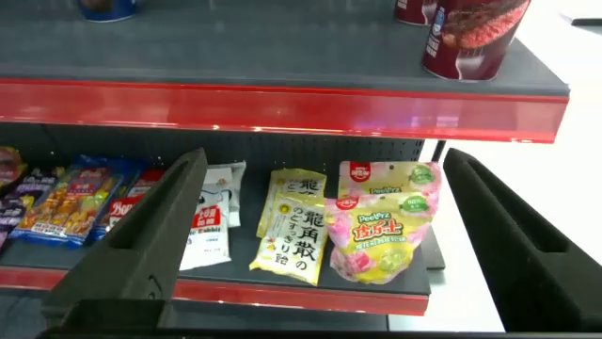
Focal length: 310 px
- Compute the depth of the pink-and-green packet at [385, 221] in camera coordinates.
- 50.0 centimeters.
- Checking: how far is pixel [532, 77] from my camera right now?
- 26.9 centimeters.
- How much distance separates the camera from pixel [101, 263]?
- 7.3 centimeters.
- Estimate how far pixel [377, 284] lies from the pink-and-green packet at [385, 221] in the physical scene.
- 15.8 centimeters.
